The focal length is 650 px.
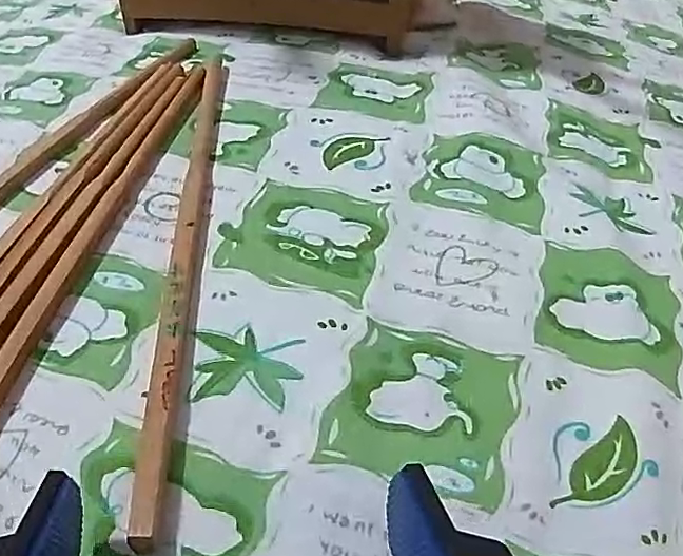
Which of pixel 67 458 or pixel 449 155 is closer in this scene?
pixel 67 458

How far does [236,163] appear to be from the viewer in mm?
217

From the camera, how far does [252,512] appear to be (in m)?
0.13

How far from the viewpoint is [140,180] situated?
8.23 inches

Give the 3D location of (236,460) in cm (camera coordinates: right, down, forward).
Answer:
(-2.2, 4.0, 13.7)

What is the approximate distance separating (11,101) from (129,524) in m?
0.21

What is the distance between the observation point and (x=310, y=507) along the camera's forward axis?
12.9cm

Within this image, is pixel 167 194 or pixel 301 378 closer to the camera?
pixel 301 378

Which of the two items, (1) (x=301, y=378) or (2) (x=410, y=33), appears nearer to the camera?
(1) (x=301, y=378)

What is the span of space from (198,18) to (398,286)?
0.19m

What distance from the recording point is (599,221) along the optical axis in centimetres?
20.1

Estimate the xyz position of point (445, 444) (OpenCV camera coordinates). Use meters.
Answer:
(0.024, 0.037, 0.142)

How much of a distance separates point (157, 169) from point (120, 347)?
7.9 cm

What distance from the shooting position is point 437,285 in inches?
6.96

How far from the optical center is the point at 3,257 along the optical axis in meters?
0.17

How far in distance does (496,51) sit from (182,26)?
15.3 cm

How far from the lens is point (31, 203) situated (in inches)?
7.57

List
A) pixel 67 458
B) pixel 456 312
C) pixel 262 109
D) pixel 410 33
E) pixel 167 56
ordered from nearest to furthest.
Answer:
pixel 67 458 → pixel 456 312 → pixel 262 109 → pixel 167 56 → pixel 410 33

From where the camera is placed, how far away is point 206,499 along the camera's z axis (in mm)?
129

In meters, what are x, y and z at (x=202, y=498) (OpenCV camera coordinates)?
(-0.029, 0.047, 0.129)

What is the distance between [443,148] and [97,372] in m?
0.14

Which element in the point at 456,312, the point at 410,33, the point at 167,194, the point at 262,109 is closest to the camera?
the point at 456,312

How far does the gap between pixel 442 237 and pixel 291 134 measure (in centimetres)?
7.3
